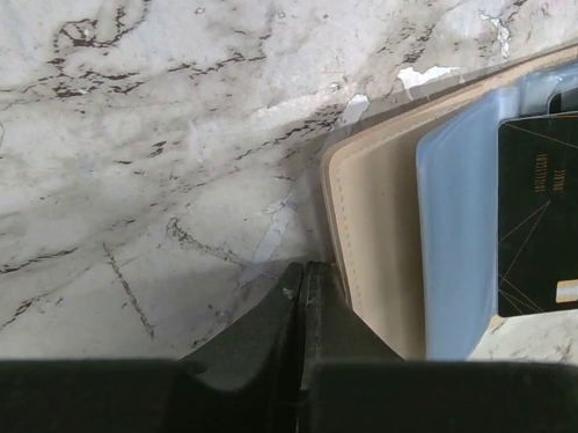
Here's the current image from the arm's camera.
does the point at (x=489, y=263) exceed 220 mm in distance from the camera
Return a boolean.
false
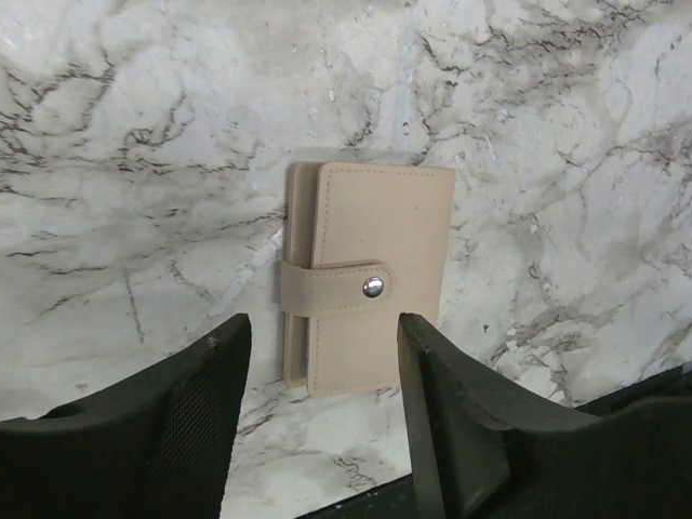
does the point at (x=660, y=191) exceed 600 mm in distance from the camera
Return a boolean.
false
